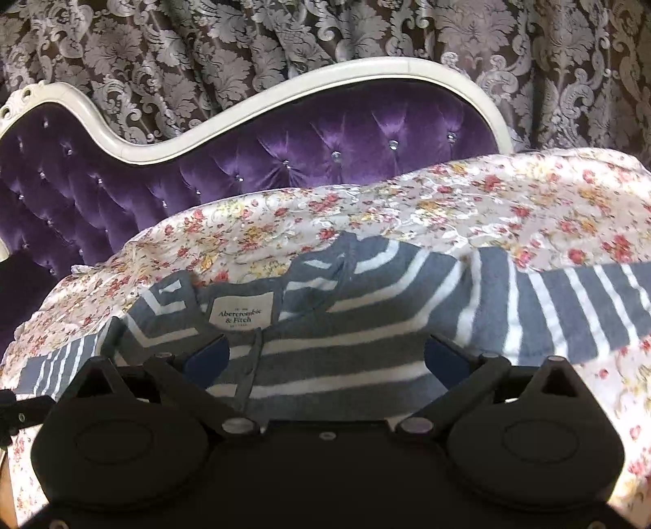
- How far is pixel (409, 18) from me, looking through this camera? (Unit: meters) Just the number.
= 0.393
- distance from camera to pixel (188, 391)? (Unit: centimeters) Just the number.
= 6.7
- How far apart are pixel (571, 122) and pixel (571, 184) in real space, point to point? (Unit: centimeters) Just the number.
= 19.9
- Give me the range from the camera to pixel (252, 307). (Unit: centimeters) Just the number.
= 30.7
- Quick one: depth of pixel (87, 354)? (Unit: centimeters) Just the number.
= 29.4
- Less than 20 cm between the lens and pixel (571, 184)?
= no
